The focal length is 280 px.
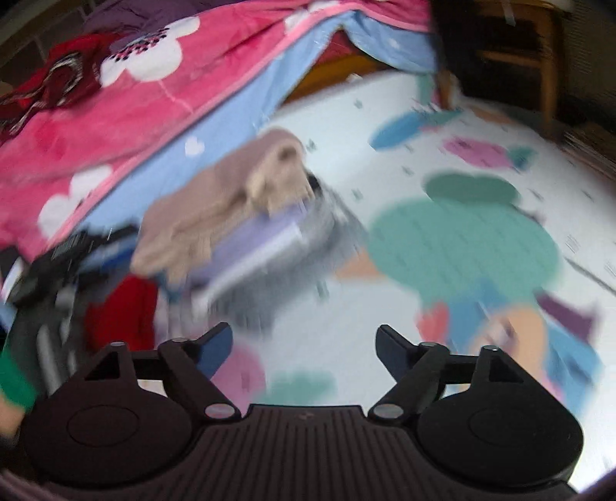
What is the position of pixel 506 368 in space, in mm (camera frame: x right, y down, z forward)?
(60, 32, 65)

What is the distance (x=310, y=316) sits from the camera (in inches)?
16.54

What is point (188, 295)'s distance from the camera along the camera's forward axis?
0.395 meters

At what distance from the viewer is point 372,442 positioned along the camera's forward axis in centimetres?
4.6

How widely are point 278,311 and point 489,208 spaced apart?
0.429m

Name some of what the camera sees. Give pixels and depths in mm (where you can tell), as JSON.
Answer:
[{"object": "folded beige garment", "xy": [227, 193], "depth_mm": 326}, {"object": "red cloth", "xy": [123, 308], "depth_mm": 355}, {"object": "wooden chair", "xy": [548, 77]}, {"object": "patterned play mat", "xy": [462, 239], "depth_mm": 430}, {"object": "green sleeve", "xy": [15, 382]}]

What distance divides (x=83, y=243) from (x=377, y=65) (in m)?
0.760

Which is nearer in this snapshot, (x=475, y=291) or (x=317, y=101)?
(x=475, y=291)

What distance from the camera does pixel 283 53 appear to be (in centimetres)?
44.8

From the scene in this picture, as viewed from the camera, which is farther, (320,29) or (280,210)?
(320,29)

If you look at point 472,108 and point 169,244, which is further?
point 472,108

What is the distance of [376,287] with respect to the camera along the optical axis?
421mm

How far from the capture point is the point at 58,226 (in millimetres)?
347

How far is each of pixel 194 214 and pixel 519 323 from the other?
0.447 m

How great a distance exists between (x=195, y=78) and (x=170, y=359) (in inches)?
18.15

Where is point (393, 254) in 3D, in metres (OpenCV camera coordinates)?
(0.148, -0.009, 0.455)

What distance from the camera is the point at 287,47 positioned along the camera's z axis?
44.4 centimetres

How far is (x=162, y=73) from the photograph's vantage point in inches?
13.31
